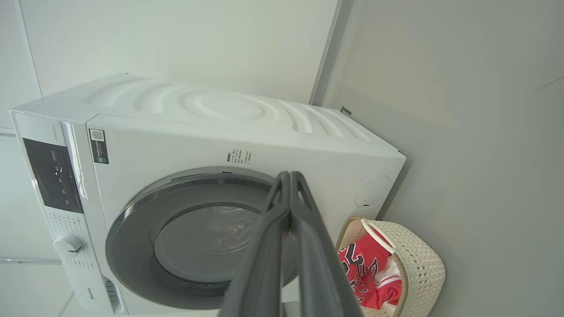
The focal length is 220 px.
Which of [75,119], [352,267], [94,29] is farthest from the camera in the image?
[94,29]

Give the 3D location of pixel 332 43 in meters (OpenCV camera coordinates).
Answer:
(0.172, -0.376, 0.707)

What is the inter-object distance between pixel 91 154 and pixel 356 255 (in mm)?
471

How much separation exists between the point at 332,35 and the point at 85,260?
836 millimetres

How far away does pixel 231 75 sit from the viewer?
2.393 feet

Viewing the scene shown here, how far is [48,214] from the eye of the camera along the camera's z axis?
1.031ft

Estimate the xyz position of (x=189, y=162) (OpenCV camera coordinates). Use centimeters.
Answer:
(-12.8, 0.6, 30.3)

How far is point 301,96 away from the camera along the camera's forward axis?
2.680 feet

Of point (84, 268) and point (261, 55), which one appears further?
point (261, 55)

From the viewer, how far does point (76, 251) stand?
338 millimetres

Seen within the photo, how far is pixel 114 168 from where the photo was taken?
0.945 feet

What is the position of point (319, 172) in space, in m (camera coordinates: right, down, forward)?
(0.066, 0.025, 0.366)

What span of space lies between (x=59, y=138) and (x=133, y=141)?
9.0 cm

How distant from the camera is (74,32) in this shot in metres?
0.59

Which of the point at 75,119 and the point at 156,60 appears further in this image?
the point at 156,60

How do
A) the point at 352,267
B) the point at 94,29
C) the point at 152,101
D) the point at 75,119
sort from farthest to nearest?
the point at 94,29 → the point at 352,267 → the point at 152,101 → the point at 75,119

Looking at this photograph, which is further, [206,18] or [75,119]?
[206,18]

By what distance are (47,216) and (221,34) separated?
0.61 meters

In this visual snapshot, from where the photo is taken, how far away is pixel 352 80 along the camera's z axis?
634 millimetres

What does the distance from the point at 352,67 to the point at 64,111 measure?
65.5cm

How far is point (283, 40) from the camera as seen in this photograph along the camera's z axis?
0.71 meters

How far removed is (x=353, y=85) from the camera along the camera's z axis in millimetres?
625

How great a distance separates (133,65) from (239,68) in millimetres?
317
